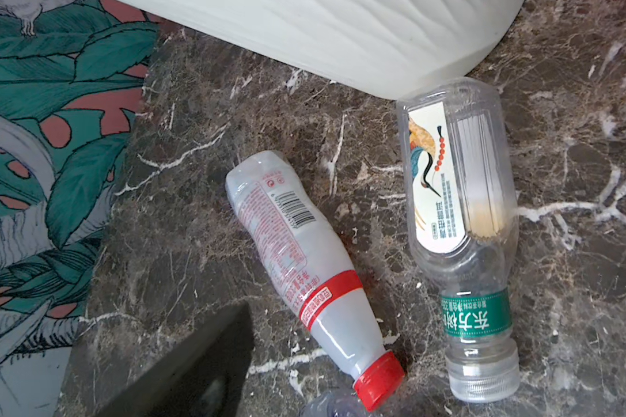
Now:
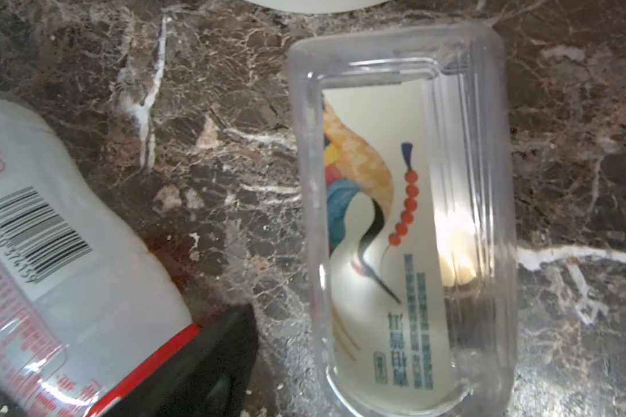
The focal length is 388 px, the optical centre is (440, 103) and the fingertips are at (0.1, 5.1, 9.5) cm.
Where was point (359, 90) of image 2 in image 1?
[422, 109]
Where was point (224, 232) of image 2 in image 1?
[370, 224]
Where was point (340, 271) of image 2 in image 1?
[416, 187]
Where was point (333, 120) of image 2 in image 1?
[412, 123]
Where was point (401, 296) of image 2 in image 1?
[440, 193]
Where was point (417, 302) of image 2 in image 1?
[447, 194]
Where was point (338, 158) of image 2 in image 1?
[414, 138]
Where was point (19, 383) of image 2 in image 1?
[286, 274]
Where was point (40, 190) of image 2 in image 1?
[295, 192]
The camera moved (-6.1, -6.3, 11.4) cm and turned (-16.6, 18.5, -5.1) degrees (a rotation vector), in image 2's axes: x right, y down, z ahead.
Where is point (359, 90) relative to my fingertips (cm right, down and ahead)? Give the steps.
In image 1: (422, 109)
Lens distortion: small
With the camera's turn undone = (422, 109) rotated by (16.6, -18.5, 5.1) degrees = (290, -19)
Shift in y = -19 − 90 = -109 px
Pixels from centre = -19 − 103 = -122 px
Depth = (focal length × move down − pixels from centre × move ahead) / shift = (388 × (-6.3) − (-122) × 11.4) / (-109) = (-2444.4 − (-1390.8)) / (-109) = -1053.6 / (-109) = 9.7 cm
Right of the camera = (x − centre x) × depth / focal length = (359 − 440) × 9.7 / 388 = -2.0 cm
Down from the camera = (y − centre y) × depth / focal length = (90 − 103) × 9.7 / 388 = -0.3 cm
From the fingertips = (right, down, depth) − fingertips = (-2.0, -0.3, 9.7) − (0.1, 5.1, 9.5) = (-2.1, -5.4, 0.2) cm
Between the fingers? no
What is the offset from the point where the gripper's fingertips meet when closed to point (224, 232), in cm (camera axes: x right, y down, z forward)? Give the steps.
In image 1: (370, 224)
Lens distortion: small
With the camera's turn undone = (370, 224) rotated by (16.6, -18.5, 5.1) degrees = (227, 101)
Shift in y = 101 − 232 = -131 px
Pixels from centre = 101 − 103 = -2 px
Depth = (focal length × move down − pixels from centre × move ahead) / shift = (388 × (-6.3) − (-2) × 11.4) / (-131) = (-2444.4 − (-22.8)) / (-131) = -2421.6 / (-131) = 18.5 cm
Right of the camera ≈ -10.3 cm
Down from the camera ≈ 5.7 cm
From the fingertips = (right, down, depth) − fingertips = (-10.3, 5.7, 18.5) − (0.1, 5.1, 9.5) = (-10.4, 0.6, 9.0) cm
Between the fingers? no
